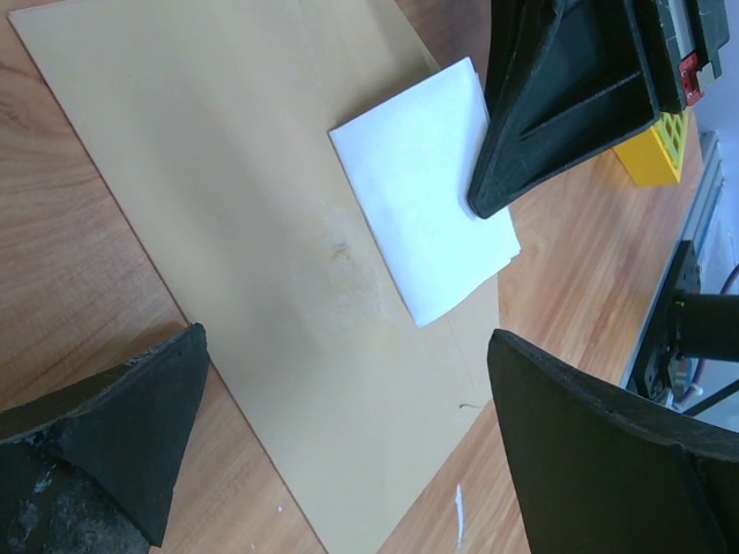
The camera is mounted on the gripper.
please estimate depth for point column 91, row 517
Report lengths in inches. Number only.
3.2
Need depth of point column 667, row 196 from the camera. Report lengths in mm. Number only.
503
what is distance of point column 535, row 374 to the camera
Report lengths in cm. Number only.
11.5
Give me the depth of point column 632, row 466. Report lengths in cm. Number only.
7.7
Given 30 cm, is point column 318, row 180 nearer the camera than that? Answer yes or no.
Yes
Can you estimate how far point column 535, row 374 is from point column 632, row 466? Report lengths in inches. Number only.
1.5
